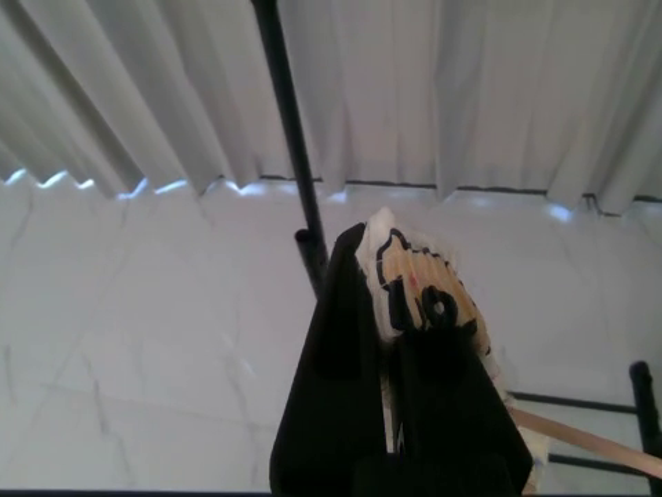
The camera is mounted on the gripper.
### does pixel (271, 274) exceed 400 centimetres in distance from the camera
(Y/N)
N

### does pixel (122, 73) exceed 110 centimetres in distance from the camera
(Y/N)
Y

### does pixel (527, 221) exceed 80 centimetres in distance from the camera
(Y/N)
Y

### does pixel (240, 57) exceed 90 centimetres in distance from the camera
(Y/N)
Y

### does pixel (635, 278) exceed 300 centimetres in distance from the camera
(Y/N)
N

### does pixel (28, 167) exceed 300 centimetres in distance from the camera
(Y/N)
N

